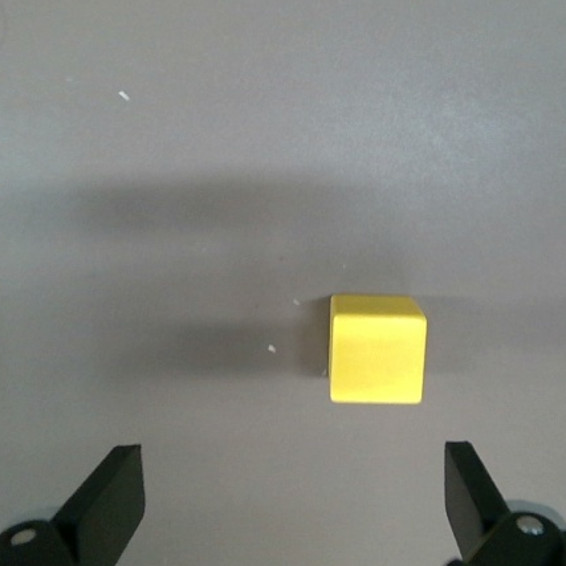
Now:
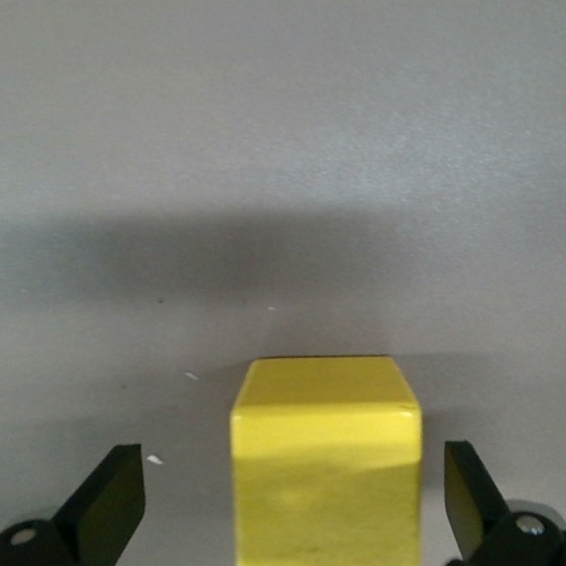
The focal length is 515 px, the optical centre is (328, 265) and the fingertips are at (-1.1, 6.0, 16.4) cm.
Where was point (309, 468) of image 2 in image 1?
[370, 345]
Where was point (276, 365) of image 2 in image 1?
[346, 297]
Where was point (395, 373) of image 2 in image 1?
[414, 304]
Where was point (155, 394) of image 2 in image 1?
[275, 312]
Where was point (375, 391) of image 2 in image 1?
[404, 311]
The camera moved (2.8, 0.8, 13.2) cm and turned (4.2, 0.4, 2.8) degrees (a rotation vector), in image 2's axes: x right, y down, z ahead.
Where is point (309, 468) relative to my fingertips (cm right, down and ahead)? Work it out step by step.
Match in image 1: (370, 345)
Lens distortion: small
With the camera's turn undone = (370, 345) rotated by (-4.2, -0.4, -2.8) degrees = (372, 382)
Disparity in y = 382 - 468 = -86 px
Pixels from centre = 382 - 265 = 117 px
Depth = (focal length * move down - pixels from centre * move ahead) / disparity = (515 * 0.8 - 117 * 13.2) / (-86) = (412 - 1544.4) / (-86) = -1132.4 / (-86) = 13.2 cm
Right of the camera = (x - centre x) * depth / focal length = (309 - 328) * 13.2 / 515 = -0.5 cm
Down from the camera = (y - centre y) * depth / focal length = (468 - 265) * 13.2 / 515 = 5.2 cm
Offset = (right, down, depth) - fingertips = (-0.5, 5.2, 13.2) - (-1.1, 6.0, 16.4) = (0.6, -0.8, -3.2) cm
Between the fingers? maybe
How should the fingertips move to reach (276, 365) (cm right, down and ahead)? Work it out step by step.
Match in image 1: (346, 297)
Lens distortion: small
With the camera's turn undone = (346, 297) rotated by (-4.2, -0.4, -2.8) degrees = (345, 334)
Disparity in x = 345 - 276 = 69 px
Pixels from centre = 345 - 328 = 17 px
Depth = (focal length * move right - pixels from centre * move ahead) / disparity = (515 * 2.8 - 17 * 13.2) / 69 = (1442 - 224.4) / 69 = 1217.6 / 69 = 17.6 cm
Right of the camera = (x - centre x) * depth / focal length = (276 - 328) * 17.6 / 515 = -1.8 cm
Down from the camera = (y - centre y) * depth / focal length = (365 - 265) * 17.6 / 515 = 3.4 cm
Offset = (right, down, depth) - fingertips = (-1.8, 3.4, 17.6) - (-1.1, 6.0, 16.4) = (-0.7, -2.6, 1.2) cm
Between the fingers? no
